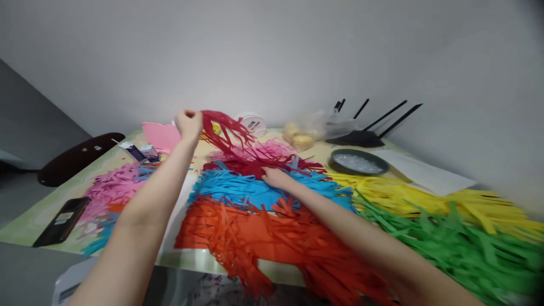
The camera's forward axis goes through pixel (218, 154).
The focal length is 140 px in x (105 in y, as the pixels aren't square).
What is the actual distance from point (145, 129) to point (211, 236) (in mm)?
622

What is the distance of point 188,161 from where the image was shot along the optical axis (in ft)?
0.954

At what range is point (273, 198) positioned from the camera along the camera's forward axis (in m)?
0.428

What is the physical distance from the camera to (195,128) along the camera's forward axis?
11.88 inches

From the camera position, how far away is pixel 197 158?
650 millimetres

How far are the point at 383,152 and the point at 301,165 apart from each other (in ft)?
1.524

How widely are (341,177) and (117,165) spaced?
944mm

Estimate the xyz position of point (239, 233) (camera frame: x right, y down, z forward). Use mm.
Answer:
(54, 271, 348)

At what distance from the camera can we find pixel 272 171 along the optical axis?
1.408 ft

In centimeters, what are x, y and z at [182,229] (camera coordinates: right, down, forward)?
(-9.8, 27.8, 37.5)

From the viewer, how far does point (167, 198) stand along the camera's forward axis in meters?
0.247

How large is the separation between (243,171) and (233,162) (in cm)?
6.3

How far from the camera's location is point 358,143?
66.8 centimetres

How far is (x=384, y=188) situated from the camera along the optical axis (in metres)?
0.404

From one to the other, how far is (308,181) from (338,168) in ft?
0.570

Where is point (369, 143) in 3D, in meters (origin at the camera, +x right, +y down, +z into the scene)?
(0.742, -0.068, 0.663)

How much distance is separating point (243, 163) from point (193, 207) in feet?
0.878

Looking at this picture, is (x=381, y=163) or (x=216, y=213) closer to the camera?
(x=216, y=213)

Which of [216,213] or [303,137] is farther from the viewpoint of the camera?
[303,137]

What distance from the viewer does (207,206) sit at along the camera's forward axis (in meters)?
0.406
